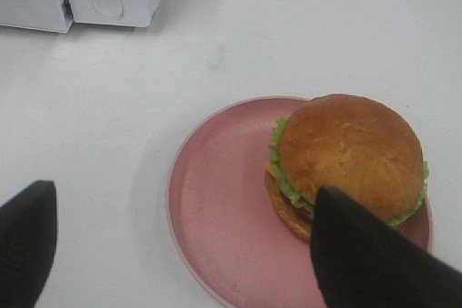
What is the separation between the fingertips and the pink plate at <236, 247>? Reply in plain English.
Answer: Approximately 26.1 cm.
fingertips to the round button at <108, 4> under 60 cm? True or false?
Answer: True.
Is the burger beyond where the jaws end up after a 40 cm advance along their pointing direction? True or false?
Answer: False.
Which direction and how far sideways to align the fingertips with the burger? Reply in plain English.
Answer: Something like 11.0 cm right.
